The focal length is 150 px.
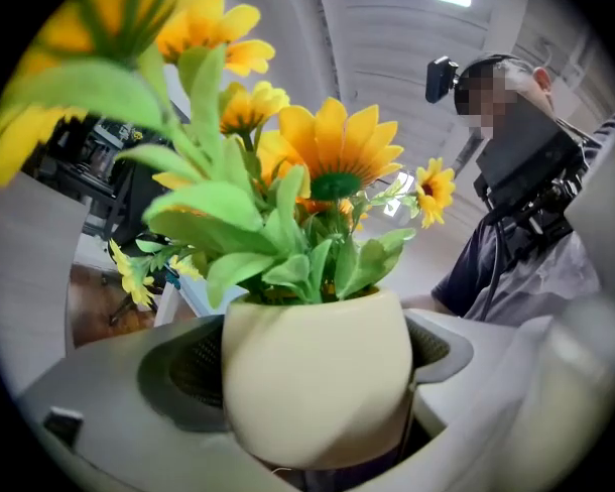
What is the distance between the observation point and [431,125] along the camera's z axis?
108.6 centimetres

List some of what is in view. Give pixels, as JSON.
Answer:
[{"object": "cream flower pot", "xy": [320, 380]}]

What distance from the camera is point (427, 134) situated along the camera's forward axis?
121.1 cm

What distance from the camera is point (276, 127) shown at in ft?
4.481

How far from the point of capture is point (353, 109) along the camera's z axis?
1.087 metres

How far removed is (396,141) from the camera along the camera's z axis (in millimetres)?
1588

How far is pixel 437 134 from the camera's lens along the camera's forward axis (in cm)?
113.0

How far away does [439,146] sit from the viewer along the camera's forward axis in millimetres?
1244
